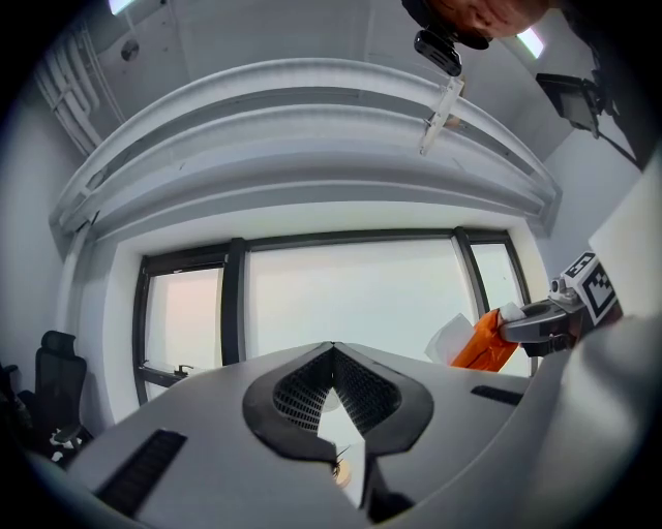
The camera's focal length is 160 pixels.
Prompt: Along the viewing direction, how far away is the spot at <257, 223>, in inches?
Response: Roughly 31.3 in from the viewpoint.

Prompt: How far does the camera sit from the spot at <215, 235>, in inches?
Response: Somewhere near 32.1 in.

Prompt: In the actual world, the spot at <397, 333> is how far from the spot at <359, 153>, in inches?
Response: Somewhere around 41.3 in.

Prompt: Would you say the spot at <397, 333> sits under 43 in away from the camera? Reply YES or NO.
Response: YES

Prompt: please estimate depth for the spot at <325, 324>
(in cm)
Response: It's roughly 86.0 cm from the lens.

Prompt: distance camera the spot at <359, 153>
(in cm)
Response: The spot at <359, 153> sits about 72.0 cm away.

